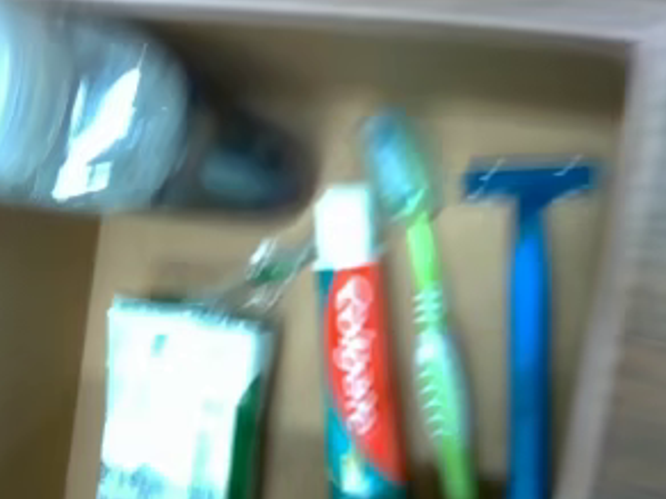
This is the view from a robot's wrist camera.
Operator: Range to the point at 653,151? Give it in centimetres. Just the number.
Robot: 23
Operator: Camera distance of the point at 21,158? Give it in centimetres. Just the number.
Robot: 16
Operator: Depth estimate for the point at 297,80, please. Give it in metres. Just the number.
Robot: 0.23
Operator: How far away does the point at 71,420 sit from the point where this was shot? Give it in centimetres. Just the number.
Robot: 29
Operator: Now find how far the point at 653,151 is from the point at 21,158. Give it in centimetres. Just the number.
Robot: 18
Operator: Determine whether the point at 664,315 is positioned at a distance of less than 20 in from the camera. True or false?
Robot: True
